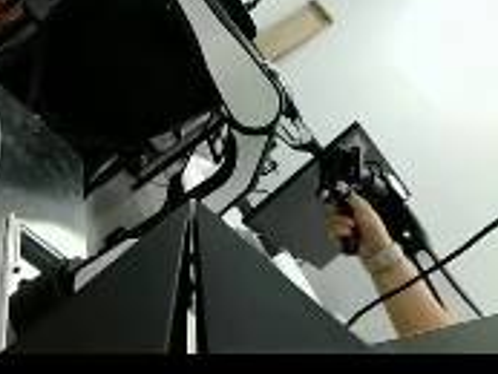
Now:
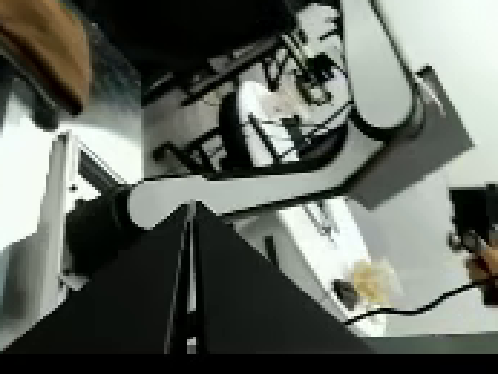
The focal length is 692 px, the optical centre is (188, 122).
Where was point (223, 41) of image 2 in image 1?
[162, 121]
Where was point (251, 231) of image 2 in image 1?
hidden
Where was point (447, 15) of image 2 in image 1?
[381, 81]
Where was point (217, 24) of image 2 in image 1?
[155, 105]
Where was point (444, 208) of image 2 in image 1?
hidden
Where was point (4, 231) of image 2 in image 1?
out of view
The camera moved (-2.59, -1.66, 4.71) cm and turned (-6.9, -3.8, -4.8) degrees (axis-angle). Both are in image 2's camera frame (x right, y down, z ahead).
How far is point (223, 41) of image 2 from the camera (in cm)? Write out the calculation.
Same point in image 1: (162, 121)
Lens distortion: small
Corrected for the turn = (162, 121) rotated by (6.9, 3.8, 4.8) degrees = (212, 37)
Shift in x = 212 - 223 = -11 px
Pixels from centre = 212 - 188 = 24 px
Depth = (focal length * move right - pixels from centre * move ahead) / shift = (692 * (-2.59) - 24 * 4.71) / (-11) = (-1792.28 - 113.04) / (-11) = -1905.32 / (-11) = 173.2 cm
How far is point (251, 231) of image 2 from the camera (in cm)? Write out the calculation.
Same point in image 1: hidden, so can't triangulate
Depth by eye ≈ 170.3 cm
